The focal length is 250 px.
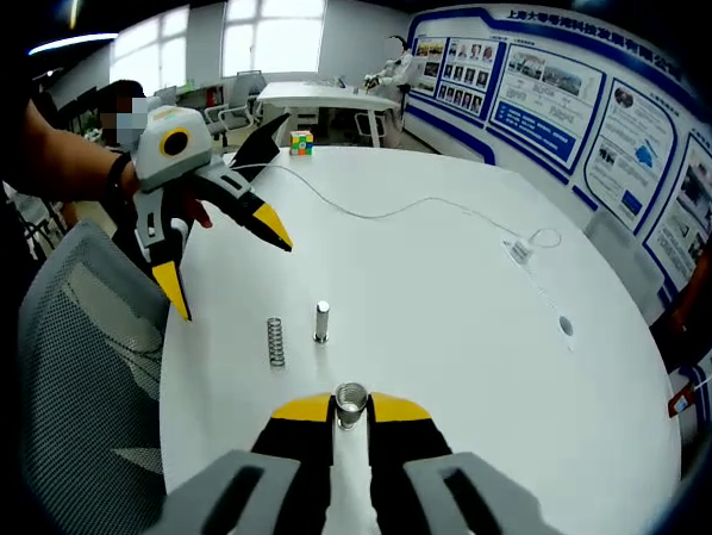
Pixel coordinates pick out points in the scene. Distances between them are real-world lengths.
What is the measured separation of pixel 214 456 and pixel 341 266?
0.277 m

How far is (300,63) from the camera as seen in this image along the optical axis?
3.022 m

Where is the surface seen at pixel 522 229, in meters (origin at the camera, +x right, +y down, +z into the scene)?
(0.411, -0.098, 0.519)

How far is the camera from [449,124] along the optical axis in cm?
279.6

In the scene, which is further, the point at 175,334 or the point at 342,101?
the point at 342,101

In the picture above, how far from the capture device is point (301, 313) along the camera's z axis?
277 millimetres

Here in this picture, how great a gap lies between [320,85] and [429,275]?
321.3 centimetres

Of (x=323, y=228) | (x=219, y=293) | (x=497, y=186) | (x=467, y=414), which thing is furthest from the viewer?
(x=497, y=186)

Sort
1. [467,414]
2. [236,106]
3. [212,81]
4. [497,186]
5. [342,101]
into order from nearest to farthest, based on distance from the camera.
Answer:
[467,414] < [497,186] < [342,101] < [236,106] < [212,81]

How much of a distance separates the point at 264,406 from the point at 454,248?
0.368m

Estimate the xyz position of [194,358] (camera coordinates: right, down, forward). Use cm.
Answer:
(-17.2, 9.5, 21.4)

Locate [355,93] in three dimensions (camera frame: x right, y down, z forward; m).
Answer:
(0.001, -1.671, 1.988)

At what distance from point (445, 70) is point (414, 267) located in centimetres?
365.4

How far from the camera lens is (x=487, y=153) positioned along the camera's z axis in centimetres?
230.5

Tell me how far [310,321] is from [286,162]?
453 mm

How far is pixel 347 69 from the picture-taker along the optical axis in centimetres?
326.4

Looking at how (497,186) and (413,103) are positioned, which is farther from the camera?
(413,103)

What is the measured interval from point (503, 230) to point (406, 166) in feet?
1.033

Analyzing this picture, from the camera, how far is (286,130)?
1.999 meters

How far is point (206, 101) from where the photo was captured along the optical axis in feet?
10.034

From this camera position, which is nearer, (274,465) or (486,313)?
(274,465)

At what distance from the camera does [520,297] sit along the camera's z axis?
0.349 m

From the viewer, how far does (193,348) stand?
0.221 m
